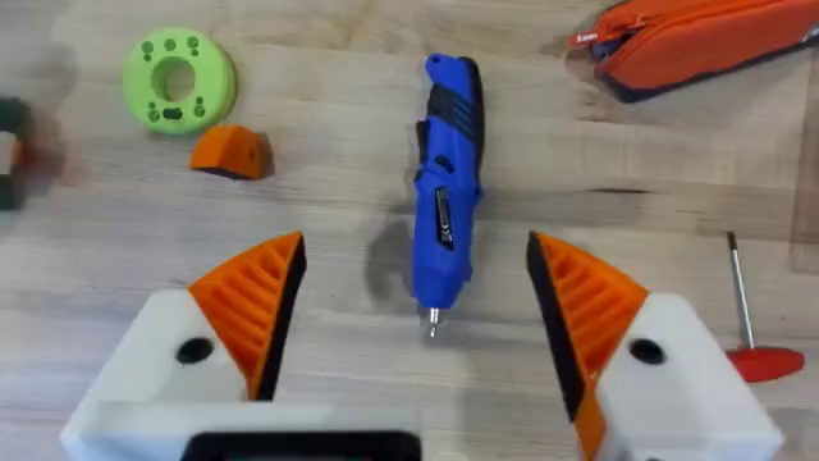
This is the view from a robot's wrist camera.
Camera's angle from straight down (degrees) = 2
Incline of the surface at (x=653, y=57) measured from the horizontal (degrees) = 68
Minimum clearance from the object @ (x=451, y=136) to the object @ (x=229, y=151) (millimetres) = 126
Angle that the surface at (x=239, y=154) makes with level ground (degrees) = 88
